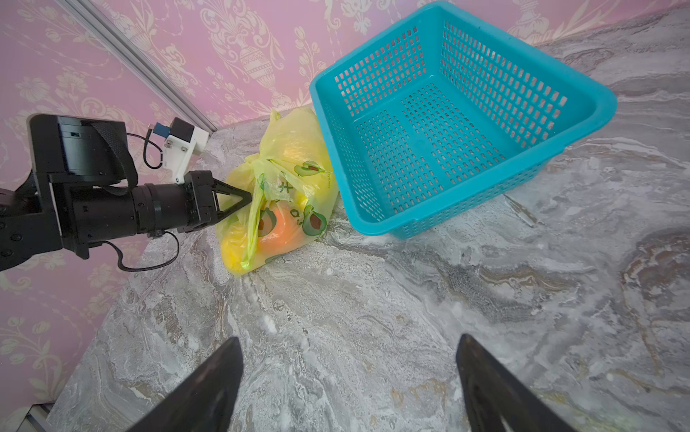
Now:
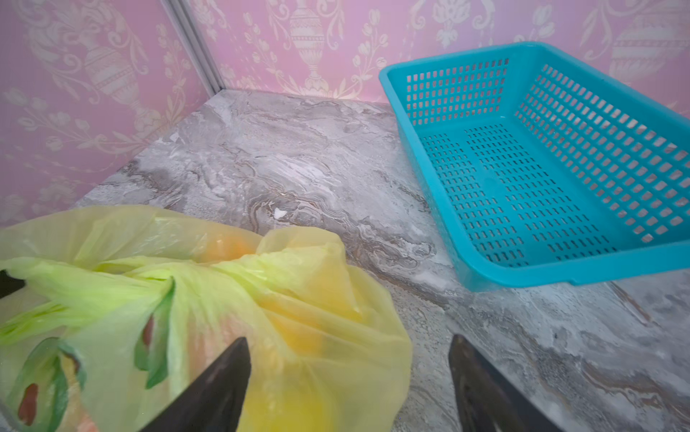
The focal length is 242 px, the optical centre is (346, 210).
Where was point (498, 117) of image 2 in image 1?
[428, 77]
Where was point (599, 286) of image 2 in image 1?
[500, 206]
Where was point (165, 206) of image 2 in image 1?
[194, 241]
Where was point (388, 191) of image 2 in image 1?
hidden
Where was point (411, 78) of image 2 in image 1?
[338, 77]
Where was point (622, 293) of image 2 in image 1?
[518, 206]
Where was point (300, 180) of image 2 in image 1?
hidden
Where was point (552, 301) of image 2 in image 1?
[462, 229]
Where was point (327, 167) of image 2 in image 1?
hidden
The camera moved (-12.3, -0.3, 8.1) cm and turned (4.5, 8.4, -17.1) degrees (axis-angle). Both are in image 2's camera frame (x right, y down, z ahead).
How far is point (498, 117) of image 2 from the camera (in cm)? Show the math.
Match in image 1: (428, 77)
Lens distortion: small, but non-square pixels can throw off triangulation
Depth ≈ 43.1 cm
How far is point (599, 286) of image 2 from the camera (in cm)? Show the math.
Match in image 1: (500, 206)
Lens distortion: small
Corrected for the turn = (500, 206) rotated by (-4.5, -8.4, 17.1) degrees = (448, 262)
Parallax in x = 448 − 599 = -151 px
Pixels from centre = 448 − 346 = 102 px
Depth = (focal length × move right − pixels from centre × move ahead) ÷ parallax = (242 × (-12.3) − 102 × 8.1) ÷ (-151) = (-2976.6 − 826.2) ÷ (-151) = -3802.8 ÷ (-151) = 25.2 cm
